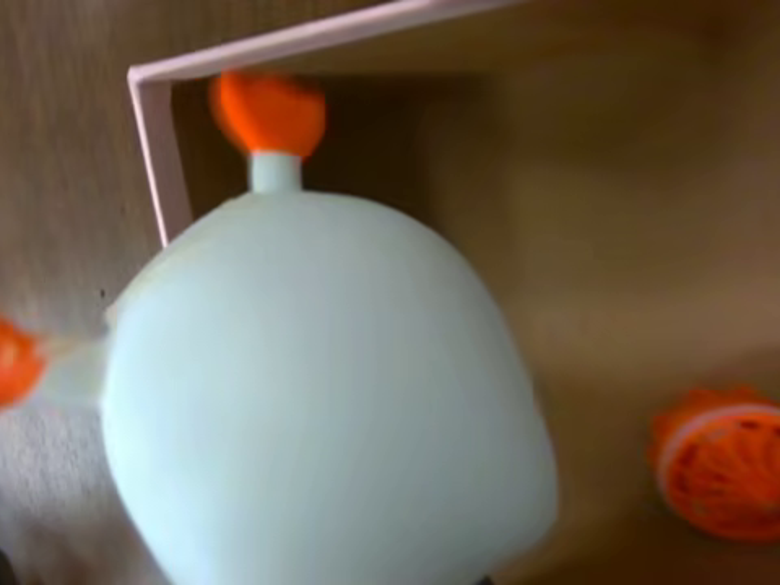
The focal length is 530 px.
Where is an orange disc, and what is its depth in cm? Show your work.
Location: (746, 473)
Edge pixels: (745, 389), (745, 541)
Span in pixels = 541 − 389 = 152 px
Physical span ≈ 5.3 cm
Depth = focal length × physical span / span in pixels = 530 × 5.3 / 152 = 18.5 cm
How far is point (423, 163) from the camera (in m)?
0.20
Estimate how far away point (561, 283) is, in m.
0.20
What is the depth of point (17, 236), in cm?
26.1
